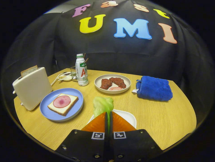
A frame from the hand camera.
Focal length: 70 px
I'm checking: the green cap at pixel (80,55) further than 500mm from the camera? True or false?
false
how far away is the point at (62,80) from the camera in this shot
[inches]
approx. 19.7in
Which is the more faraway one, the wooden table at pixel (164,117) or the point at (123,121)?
the wooden table at pixel (164,117)
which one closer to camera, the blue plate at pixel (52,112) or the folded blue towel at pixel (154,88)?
the blue plate
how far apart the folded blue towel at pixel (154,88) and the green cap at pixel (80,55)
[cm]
approx. 41.1cm
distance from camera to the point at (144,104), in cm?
approx. 26.7cm
